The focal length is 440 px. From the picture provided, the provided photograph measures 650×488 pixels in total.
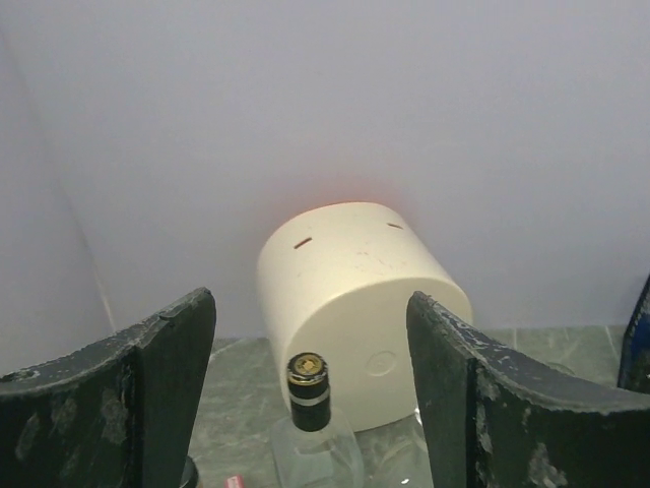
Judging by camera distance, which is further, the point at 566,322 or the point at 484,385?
the point at 566,322

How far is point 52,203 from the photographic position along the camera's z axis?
1.893ft

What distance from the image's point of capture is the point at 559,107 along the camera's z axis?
0.537 m

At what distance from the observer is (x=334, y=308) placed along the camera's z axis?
426mm

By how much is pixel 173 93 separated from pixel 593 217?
58.8 cm

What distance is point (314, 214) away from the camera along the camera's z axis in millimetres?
544

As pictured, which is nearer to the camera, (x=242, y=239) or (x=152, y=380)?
(x=152, y=380)

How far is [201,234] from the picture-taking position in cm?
63.3

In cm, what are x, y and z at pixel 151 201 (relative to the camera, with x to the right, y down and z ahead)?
(-24.1, -5.9, 61.0)

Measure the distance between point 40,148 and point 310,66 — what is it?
360mm

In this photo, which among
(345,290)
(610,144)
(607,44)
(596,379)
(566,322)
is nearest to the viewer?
(345,290)

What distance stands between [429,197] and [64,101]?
48.3cm

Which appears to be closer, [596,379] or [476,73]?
[476,73]

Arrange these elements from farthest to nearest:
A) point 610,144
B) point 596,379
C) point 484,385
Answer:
point 596,379
point 610,144
point 484,385

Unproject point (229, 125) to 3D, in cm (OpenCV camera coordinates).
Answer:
(-12.1, -14.9, 55.4)

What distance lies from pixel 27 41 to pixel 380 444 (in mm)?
642

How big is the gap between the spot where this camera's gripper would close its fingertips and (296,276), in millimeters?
328

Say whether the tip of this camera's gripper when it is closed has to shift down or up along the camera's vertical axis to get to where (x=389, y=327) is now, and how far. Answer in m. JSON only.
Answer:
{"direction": "down", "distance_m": 0.070}

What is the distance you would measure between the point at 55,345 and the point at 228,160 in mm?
329

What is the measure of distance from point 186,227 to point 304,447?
1.315 feet

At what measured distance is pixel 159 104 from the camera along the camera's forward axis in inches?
21.36

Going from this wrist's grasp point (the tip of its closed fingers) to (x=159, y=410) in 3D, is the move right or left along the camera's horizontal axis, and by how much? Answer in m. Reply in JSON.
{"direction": "left", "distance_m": 0.032}

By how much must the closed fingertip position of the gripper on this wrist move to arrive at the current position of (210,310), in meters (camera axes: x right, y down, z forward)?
(-0.032, 0.003, -0.007)

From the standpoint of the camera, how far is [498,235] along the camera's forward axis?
62.9 cm

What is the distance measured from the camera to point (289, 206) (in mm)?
609

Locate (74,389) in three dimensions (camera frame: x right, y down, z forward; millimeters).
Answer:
(-38, 22, 66)

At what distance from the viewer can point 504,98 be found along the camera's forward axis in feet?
1.750
